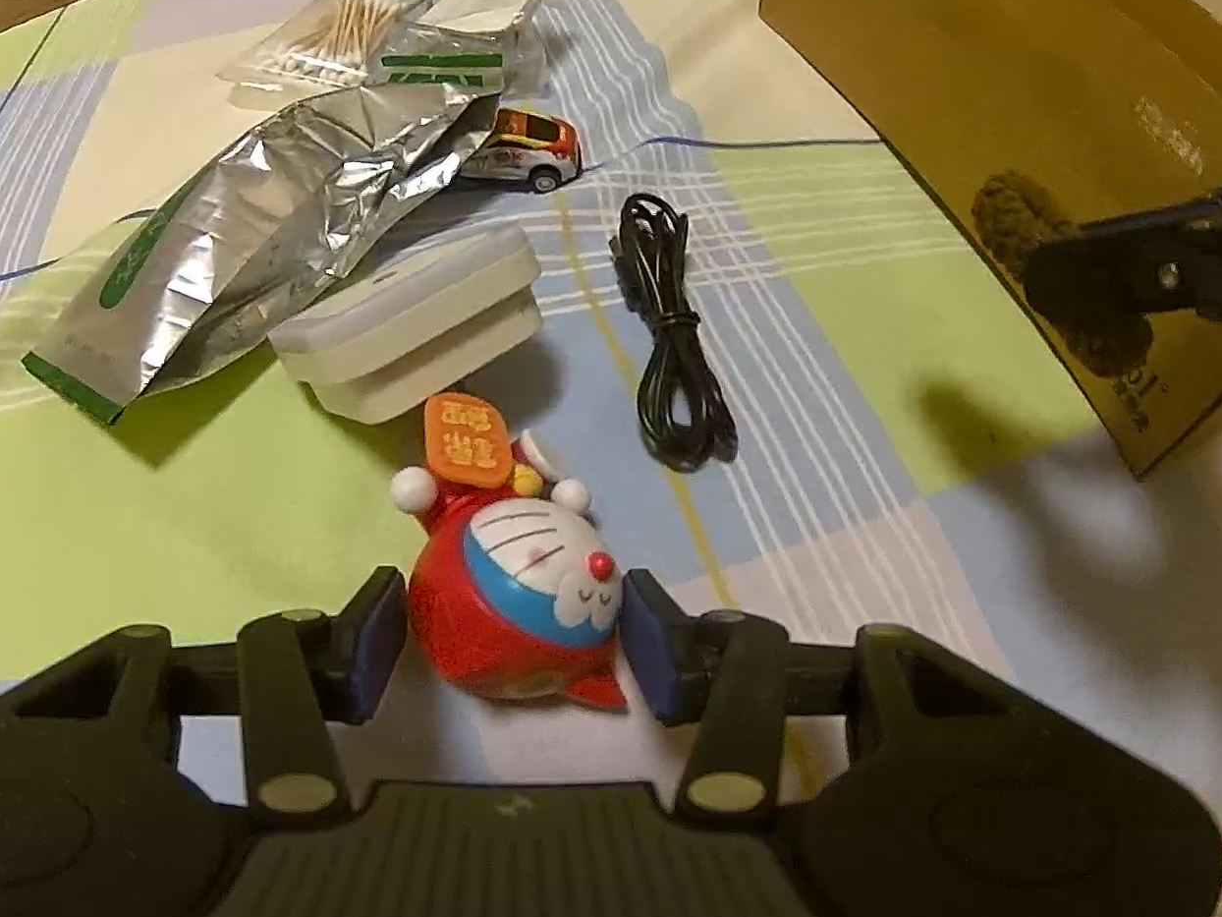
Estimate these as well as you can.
**Grasp planning: width of the toy car, in cm? No need to be exact.**
~4 cm

**I need the width of the red cartoon toy. In cm, please. No need to be exact.**
~4 cm

**Tell me how far it is between the red cartoon toy seen at [514, 589] and the toy car seen at [535, 149]. In cm, please. No need to be exact.**
~19 cm

